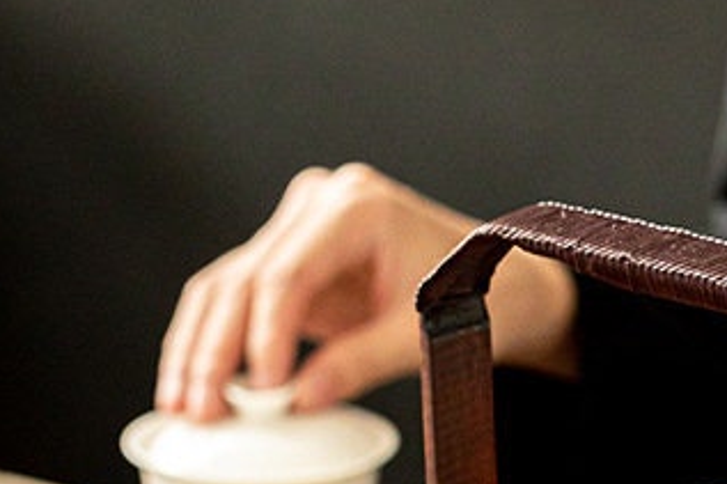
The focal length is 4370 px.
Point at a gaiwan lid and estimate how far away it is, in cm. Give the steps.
Pixel: (262, 443)
Opposite edges: (122, 446), (397, 441)
Span in the image = √((397 − 122)² + (446 − 441)²) = 275 px
Actual span ≈ 9.8 cm
Distance = focal length × actual span / span in the image = 4370 × 9.8 / 275 = 155.7 cm
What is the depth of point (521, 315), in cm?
168.8
